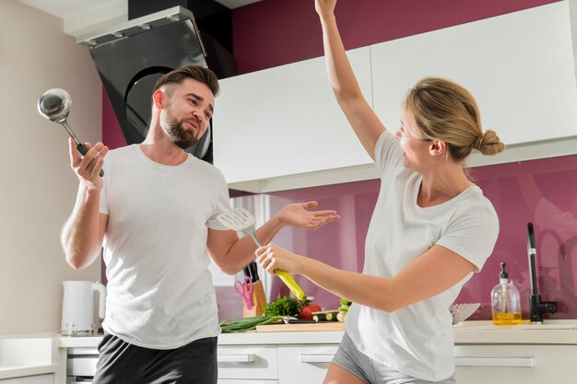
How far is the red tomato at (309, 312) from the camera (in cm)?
296.5
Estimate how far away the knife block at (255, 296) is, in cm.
333.8
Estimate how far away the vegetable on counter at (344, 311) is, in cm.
277.1
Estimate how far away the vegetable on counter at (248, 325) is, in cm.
289.1
